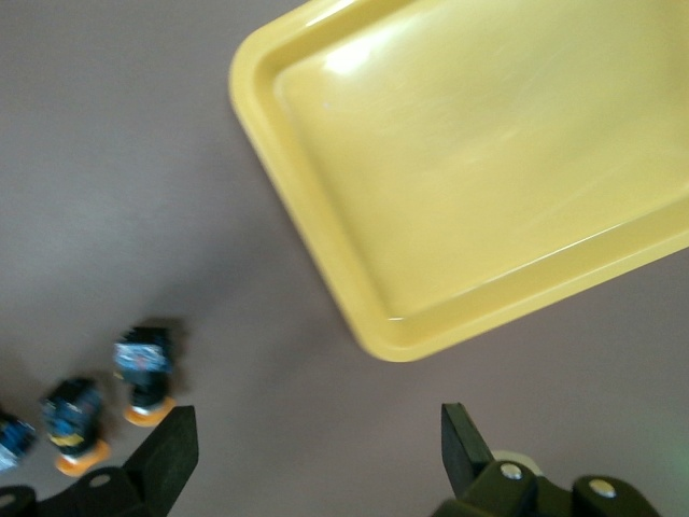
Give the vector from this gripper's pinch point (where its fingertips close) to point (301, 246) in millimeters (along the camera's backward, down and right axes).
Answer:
(-167, -71, -25)

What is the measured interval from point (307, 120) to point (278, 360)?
0.673 feet

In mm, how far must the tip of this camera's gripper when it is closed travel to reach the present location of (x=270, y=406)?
245

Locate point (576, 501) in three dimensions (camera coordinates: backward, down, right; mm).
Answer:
(-96, 56, 53)

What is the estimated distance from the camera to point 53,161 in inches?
11.93

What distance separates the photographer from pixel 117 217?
0.320 m

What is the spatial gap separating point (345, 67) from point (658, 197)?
0.267 metres

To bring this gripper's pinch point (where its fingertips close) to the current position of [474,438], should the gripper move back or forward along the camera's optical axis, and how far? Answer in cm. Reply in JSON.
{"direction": "back", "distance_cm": 4.2}

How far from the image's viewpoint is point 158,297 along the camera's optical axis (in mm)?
345

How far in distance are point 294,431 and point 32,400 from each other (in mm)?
241

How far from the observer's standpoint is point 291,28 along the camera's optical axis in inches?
10.23

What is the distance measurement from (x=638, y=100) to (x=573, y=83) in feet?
0.172

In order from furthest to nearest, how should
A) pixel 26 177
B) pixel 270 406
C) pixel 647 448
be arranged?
1. pixel 647 448
2. pixel 270 406
3. pixel 26 177

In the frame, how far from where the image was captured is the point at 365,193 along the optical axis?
32.1 cm

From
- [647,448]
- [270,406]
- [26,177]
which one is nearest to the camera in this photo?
[26,177]

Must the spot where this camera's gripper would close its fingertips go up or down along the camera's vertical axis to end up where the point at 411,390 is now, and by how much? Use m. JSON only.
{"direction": "down", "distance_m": 0.061}

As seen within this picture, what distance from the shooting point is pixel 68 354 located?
363mm

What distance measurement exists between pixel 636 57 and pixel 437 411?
32.8 cm

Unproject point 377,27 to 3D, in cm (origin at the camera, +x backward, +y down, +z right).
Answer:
(-27.9, -15.7, 2.0)

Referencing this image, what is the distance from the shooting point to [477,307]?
1.135 ft

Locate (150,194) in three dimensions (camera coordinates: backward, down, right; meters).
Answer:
(-0.314, -0.050, -0.149)

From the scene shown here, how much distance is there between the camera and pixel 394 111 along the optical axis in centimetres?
30.0

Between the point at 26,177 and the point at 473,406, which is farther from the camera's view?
the point at 473,406

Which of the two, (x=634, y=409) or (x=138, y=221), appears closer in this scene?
(x=138, y=221)

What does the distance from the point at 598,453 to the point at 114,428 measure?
48.1cm

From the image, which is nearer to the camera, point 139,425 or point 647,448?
point 139,425

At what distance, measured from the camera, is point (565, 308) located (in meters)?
0.361
